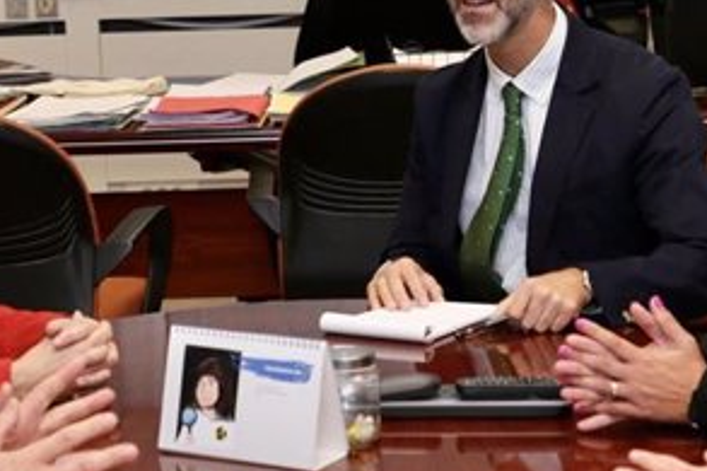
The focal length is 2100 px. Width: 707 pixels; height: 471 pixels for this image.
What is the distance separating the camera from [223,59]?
6.70 meters

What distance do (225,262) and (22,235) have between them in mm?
1230

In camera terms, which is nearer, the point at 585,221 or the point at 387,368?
the point at 387,368

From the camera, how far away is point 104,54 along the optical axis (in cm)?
675

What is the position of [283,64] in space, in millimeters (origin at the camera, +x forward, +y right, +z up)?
(6763, -225, 552)

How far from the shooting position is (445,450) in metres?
2.31

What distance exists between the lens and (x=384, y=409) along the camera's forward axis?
243cm

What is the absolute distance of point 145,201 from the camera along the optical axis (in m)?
5.06

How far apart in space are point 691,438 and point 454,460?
0.28 m

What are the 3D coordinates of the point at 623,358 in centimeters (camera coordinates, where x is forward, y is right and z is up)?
(236, 30, -14)

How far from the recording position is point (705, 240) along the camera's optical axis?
3162mm

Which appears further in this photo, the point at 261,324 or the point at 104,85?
the point at 104,85

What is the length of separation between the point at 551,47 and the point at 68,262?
1039mm

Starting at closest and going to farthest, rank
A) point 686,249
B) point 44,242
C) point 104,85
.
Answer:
point 686,249, point 44,242, point 104,85

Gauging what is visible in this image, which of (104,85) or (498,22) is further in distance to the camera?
(104,85)

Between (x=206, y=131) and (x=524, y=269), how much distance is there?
49.4 inches

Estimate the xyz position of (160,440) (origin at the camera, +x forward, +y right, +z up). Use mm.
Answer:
(2327, -213, -226)

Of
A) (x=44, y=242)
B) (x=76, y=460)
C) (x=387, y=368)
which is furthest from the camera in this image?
(x=44, y=242)

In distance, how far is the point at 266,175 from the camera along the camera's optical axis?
4752 mm

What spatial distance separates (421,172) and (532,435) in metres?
1.21

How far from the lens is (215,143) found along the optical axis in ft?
14.6

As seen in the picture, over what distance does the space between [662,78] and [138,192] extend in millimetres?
2001

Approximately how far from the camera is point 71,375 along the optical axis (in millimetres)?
2298
